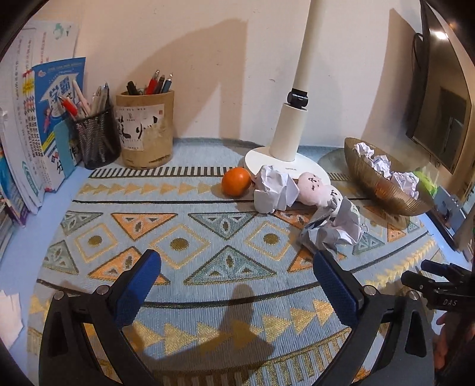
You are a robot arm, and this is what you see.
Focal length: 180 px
Side to side, the width of the orange mandarin is about 3.4 cm.
The camera depth at the pink plush toy is 21.1 cm.
Measured from the camera, the closer of the orange mandarin and the patterned mat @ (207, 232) is the patterned mat.
